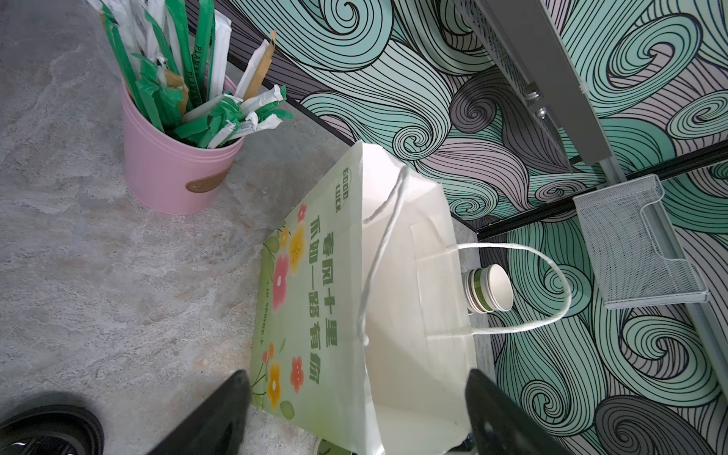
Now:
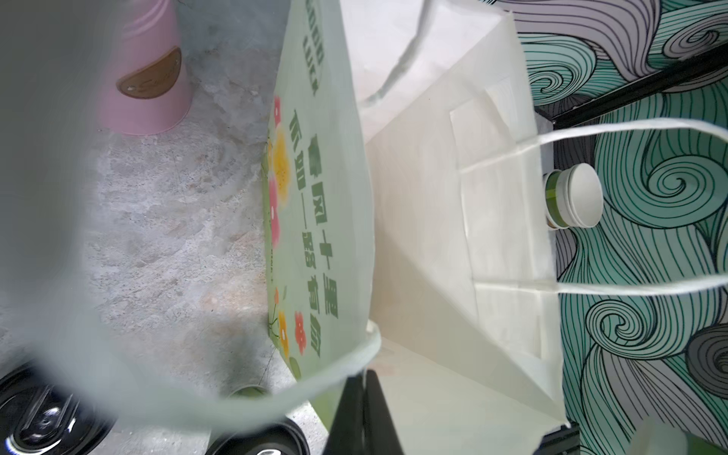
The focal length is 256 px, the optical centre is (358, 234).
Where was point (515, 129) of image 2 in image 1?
[445, 239]
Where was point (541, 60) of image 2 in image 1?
[464, 191]
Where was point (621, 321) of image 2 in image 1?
[547, 400]
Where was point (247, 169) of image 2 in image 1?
[251, 248]
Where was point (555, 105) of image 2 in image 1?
[477, 221]
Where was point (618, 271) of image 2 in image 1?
[537, 354]
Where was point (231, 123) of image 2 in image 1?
[243, 212]
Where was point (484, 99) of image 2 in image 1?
[429, 223]
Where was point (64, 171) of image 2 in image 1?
[104, 237]
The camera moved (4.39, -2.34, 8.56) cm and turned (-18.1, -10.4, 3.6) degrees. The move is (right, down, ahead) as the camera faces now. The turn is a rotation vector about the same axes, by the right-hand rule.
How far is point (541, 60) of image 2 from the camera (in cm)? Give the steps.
Match in image 1: (464, 191)
Lens distortion: small, but non-square pixels can throw off triangulation
Depth ≈ 56.0 cm
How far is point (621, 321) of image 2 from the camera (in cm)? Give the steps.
Match in image 1: (547, 400)
Lens distortion: small, but non-square pixels can throw off triangulation
Depth ≈ 57.4 cm
